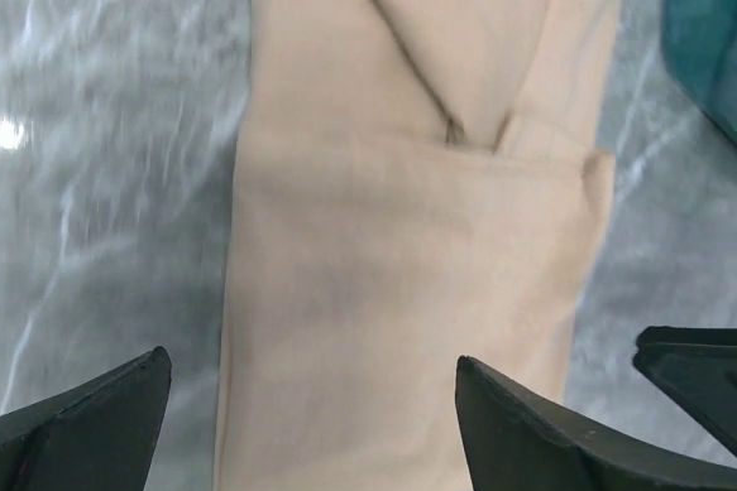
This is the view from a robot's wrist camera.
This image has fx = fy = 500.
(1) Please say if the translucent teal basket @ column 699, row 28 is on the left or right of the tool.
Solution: My answer: right.
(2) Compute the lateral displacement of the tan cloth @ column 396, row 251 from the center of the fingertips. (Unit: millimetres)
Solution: That's 37 mm to the right.
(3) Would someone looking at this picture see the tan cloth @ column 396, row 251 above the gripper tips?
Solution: Yes.
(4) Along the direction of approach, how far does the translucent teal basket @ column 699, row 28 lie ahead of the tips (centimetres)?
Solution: Around 26.1 cm forward.
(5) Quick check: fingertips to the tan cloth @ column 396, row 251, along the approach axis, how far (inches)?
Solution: 3.8 in or so.
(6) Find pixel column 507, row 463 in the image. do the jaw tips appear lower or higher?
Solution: In the image, the jaw tips appear higher than pixel column 507, row 463.
